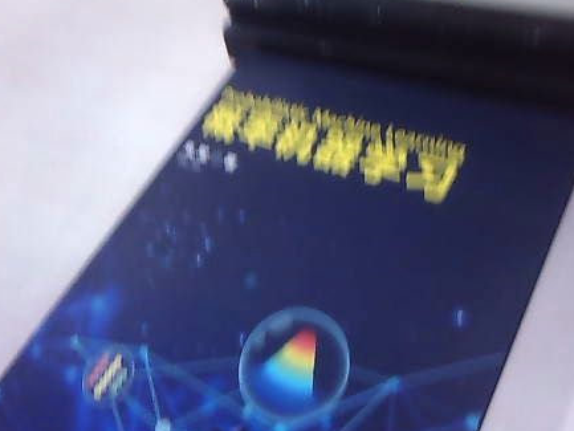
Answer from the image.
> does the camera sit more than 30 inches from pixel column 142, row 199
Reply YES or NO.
NO
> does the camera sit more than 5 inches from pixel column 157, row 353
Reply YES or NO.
YES
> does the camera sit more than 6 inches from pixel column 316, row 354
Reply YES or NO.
YES
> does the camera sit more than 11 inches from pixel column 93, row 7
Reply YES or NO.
YES
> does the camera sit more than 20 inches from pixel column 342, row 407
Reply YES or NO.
NO
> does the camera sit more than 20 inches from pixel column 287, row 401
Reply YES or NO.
NO
